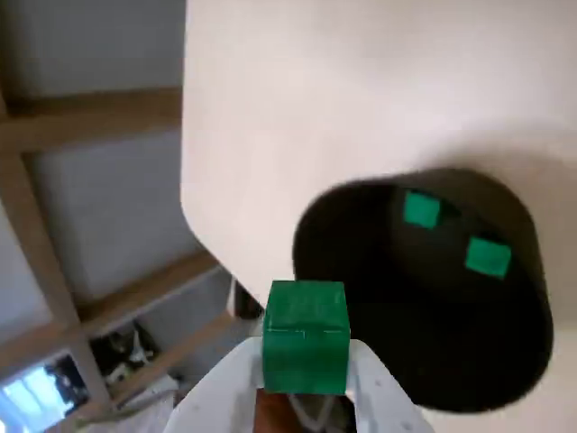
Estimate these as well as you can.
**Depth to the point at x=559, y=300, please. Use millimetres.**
177 mm.

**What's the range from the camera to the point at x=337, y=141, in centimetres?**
24.8 cm.

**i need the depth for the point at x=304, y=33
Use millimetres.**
236 mm.

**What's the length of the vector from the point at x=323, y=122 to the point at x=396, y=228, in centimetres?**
10.2 cm.

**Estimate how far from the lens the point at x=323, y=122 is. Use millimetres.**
251 mm.

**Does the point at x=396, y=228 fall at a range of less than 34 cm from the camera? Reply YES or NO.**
YES.

